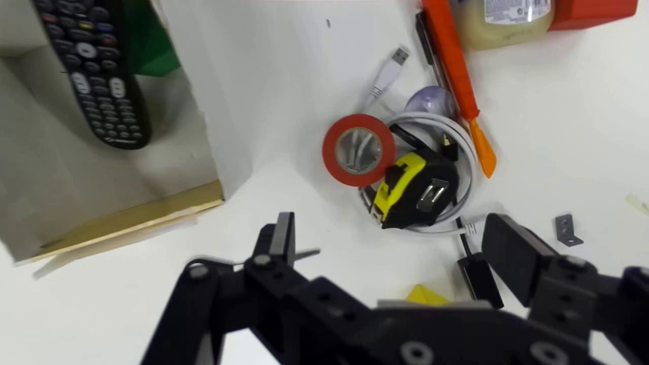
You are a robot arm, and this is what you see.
Of the two, the jar at (499, 35) and the scissors at (307, 255), which one is farther back?
Answer: The scissors
Looking at this photo, what's the depth of the black remote at (103, 86)?
Answer: 26.0 cm
What's the distance from my viewpoint to the yellow cube at (424, 295)?
Answer: 35.9 cm
Tell me the distance between the black remote at (103, 86) and the black adapter at (481, 281).
Answer: 38.8 cm
Give me the range from the camera to the small bracket at (567, 231).
Answer: 35.8 cm
Need depth of the black adapter at (481, 281) from the camera.
Answer: 36.2 cm
